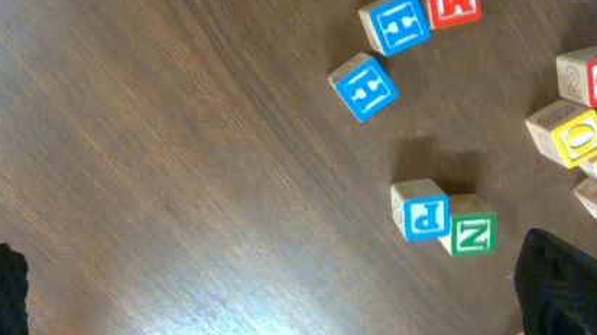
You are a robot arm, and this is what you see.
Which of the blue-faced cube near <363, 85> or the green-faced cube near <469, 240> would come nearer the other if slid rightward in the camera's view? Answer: The blue-faced cube
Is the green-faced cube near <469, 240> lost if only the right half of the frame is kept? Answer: No
